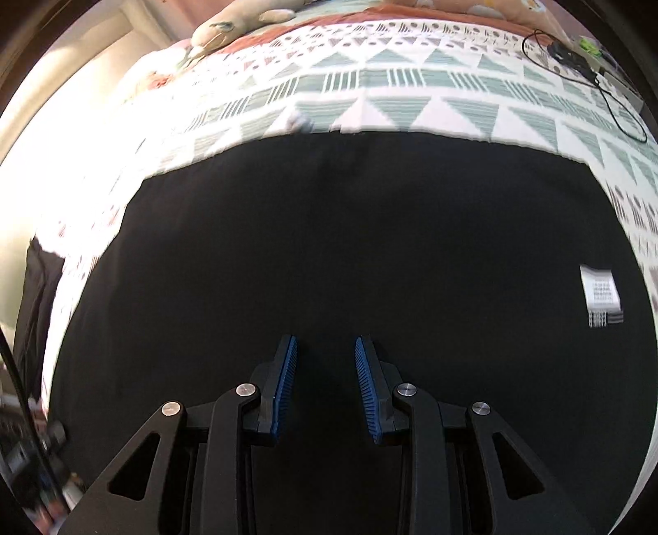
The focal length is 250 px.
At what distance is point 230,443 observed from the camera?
0.188 ft

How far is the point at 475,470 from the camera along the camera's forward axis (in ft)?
0.160

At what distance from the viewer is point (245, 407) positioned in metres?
0.075

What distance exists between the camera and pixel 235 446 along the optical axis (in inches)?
2.21

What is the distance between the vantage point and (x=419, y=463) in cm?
4.9

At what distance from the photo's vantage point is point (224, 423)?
6.5cm

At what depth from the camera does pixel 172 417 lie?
67 mm

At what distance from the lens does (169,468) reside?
0.152 feet
